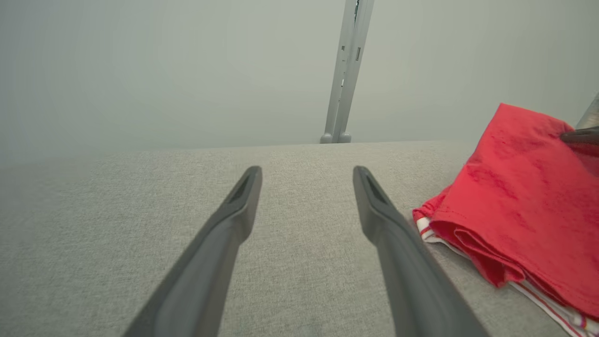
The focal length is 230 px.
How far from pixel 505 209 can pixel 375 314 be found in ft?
0.57

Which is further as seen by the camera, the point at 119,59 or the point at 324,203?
the point at 119,59

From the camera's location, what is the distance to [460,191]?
0.768ft

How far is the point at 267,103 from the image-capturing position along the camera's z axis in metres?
0.65

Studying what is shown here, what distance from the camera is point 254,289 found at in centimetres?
17.1

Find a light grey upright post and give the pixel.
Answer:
(342, 69)

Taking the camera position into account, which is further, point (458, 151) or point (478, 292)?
point (458, 151)

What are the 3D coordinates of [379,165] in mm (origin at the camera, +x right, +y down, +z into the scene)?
(122, 8, 348)

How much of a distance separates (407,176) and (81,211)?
39.2cm

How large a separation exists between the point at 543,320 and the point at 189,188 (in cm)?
35.3

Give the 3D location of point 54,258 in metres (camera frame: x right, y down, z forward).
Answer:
(-0.203, 0.081, 0.176)

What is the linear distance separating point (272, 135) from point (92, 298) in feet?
1.91

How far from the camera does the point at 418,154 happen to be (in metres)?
0.40

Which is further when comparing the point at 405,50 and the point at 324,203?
the point at 405,50

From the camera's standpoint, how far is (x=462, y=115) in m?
0.84

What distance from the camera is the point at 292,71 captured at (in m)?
0.62

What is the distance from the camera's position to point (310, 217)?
9.40 inches

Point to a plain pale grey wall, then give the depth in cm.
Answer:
[140,70], 53.0 cm

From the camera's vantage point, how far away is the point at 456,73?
74.0cm
